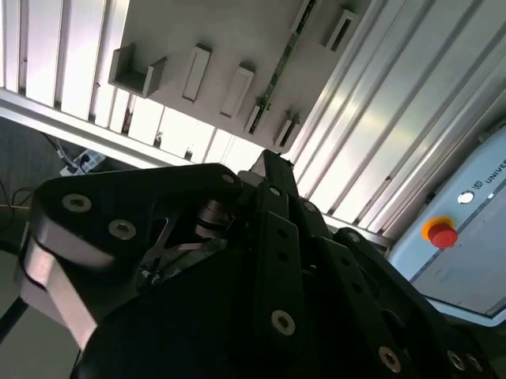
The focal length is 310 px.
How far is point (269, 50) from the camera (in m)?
0.310
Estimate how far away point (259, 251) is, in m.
0.084
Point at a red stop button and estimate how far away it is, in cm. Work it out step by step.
Position in the image: (443, 236)
Edges: (432, 225), (452, 245)
Span in the image = √((452 − 432)² + (245 − 225)²) = 28 px
Real span ≈ 3.1 cm
Distance = focal length × real span ÷ span in the image = 310 × 3.1 ÷ 28 = 34.3 cm
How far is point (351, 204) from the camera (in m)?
0.412
